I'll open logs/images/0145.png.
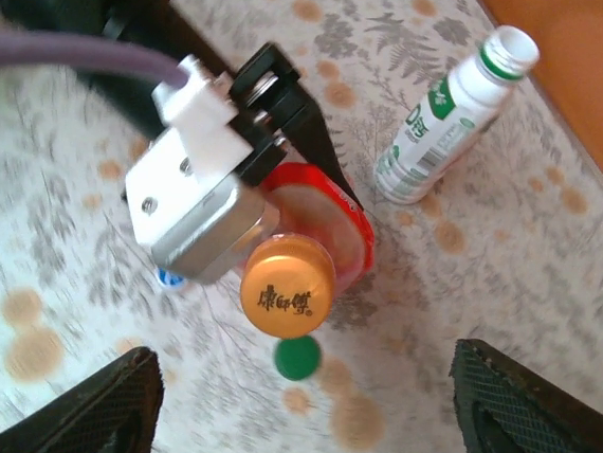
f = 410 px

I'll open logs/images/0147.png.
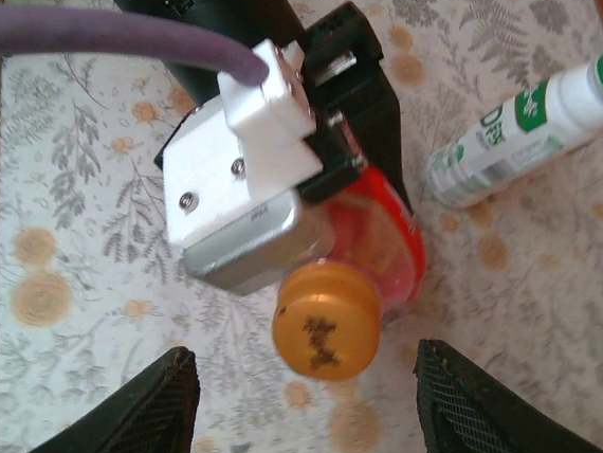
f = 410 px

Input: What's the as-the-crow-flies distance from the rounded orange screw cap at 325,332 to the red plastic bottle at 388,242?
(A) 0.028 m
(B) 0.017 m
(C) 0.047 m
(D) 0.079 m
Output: (C) 0.047 m
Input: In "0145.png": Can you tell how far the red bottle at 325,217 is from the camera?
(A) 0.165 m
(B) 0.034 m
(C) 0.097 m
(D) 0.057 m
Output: (A) 0.165 m
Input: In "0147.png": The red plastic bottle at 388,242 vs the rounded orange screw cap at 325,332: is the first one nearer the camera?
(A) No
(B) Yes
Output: (A) No
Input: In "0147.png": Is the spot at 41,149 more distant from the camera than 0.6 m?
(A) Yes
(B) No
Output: (B) No
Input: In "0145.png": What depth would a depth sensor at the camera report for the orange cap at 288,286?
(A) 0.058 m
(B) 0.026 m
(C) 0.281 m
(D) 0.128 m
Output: (D) 0.128 m
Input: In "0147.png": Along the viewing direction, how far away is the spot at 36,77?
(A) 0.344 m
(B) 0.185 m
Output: (A) 0.344 m
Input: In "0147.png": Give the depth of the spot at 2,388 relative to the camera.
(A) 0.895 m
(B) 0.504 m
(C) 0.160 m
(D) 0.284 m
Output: (D) 0.284 m
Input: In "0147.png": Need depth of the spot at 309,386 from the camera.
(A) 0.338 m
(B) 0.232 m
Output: (A) 0.338 m
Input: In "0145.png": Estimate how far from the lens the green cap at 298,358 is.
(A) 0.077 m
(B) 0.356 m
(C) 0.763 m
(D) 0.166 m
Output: (B) 0.356 m
